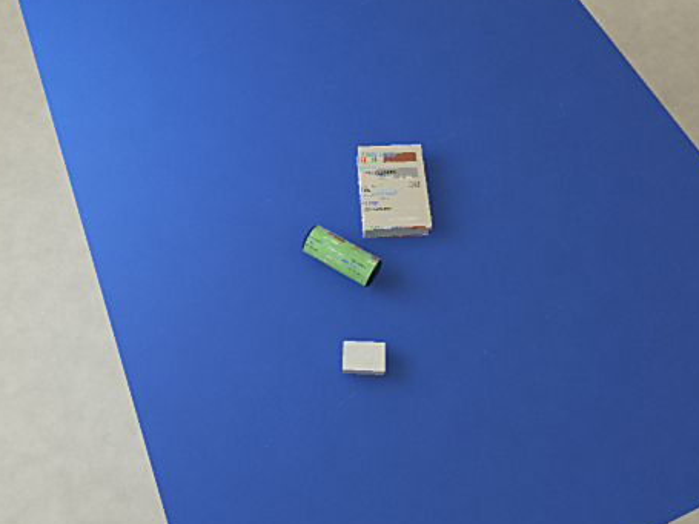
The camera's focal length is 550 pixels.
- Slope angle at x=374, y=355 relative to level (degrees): 0 degrees
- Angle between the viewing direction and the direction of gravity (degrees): 24 degrees
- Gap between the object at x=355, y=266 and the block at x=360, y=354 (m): 0.099m
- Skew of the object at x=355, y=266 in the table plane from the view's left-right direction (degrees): 31 degrees
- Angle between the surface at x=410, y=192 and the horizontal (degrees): 0 degrees
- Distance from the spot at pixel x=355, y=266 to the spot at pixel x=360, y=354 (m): 0.146m
